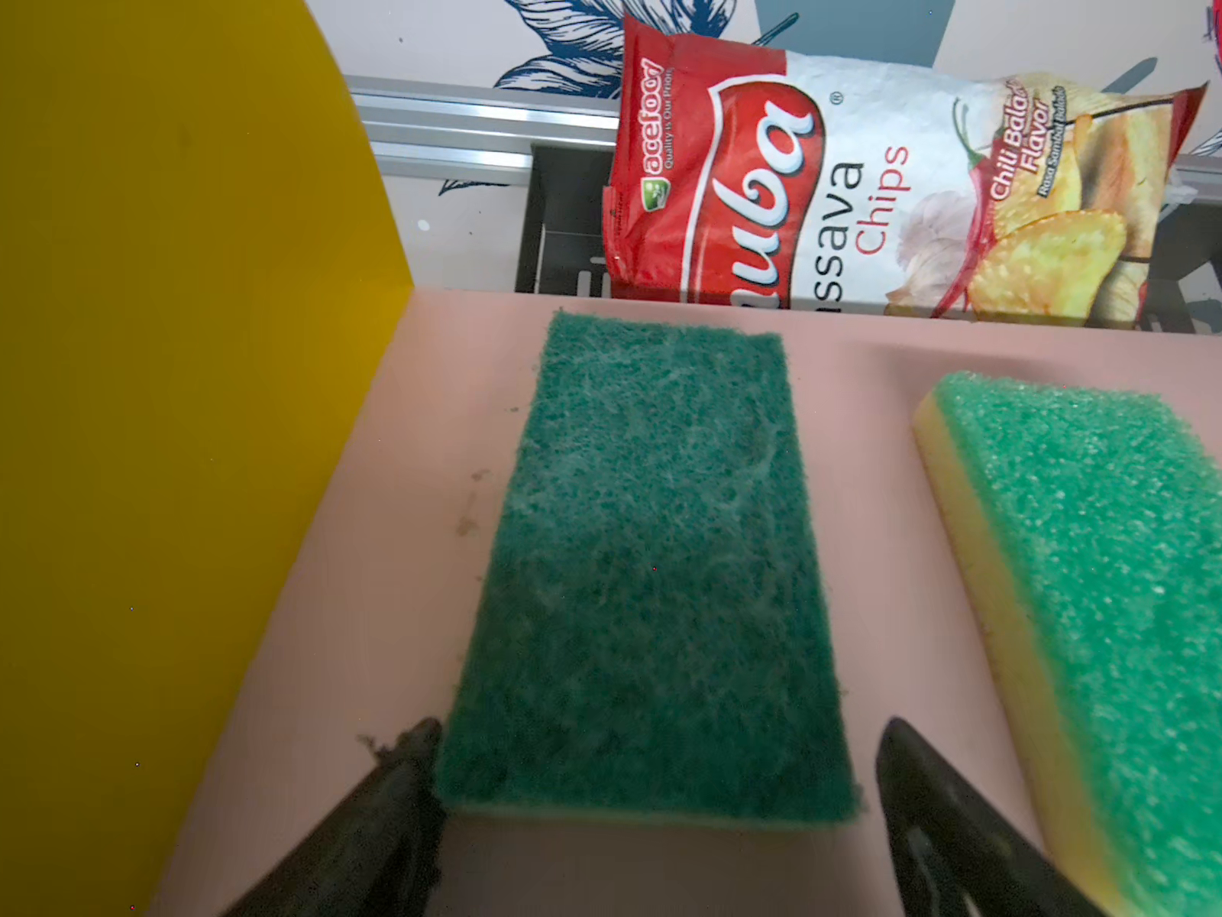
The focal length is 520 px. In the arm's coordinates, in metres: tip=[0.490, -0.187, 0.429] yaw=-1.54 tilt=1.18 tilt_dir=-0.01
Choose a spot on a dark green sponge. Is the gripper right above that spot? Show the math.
Dark green sponge: pixel (650, 698)
Where the gripper would land: (655, 745)
Offset right in the picture ≈ -0.002 m
Offset up in the picture ≈ 0.005 m
Picture right, in the arm's axes = (cos(yaw), sin(yaw)) = (cos(-1.54), sin(-1.54)) = (0.031, -1.000)
Picture up, in the arm's axes = (-sin(yaw), cos(yaw)) = (1.000, 0.031)
Move = offset right × picture right + offset up × picture up = -0.002 × (0.031, -1.000) + 0.005 × (1.000, 0.031) = (0.005, 0.002) m
Target = tip + move = (0.490, -0.187) + (0.005, 0.002) = (0.495, -0.185) m
Distance to move = √(0.005² + 0.002²) = 0.005 m
Lined up (within 0.02 m)? 0.005 < 0.02, so yes
